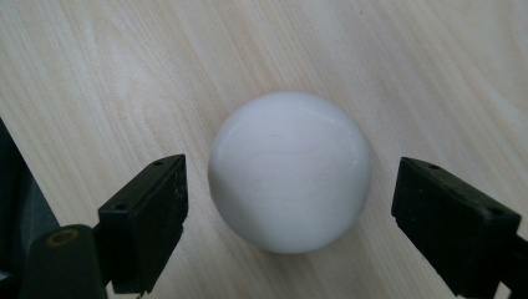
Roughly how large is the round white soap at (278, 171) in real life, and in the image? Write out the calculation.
Physical size ≈ 6.4 cm
Endpoints: (208, 171), (370, 171)
Size in pixels = 370 - 208 = 162 px
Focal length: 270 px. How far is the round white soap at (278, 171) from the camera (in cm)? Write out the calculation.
Depth = focal length * physical size / size in pixels = 270 * 6.4 / 162 = 10.7 cm
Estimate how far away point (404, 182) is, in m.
0.089
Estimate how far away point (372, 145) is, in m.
0.138
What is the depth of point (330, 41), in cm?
13.7
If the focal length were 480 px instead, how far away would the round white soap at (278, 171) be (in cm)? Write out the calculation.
Depth = focal length * physical size / size in pixels = 480 * 6.4 / 162 = 19.0 cm
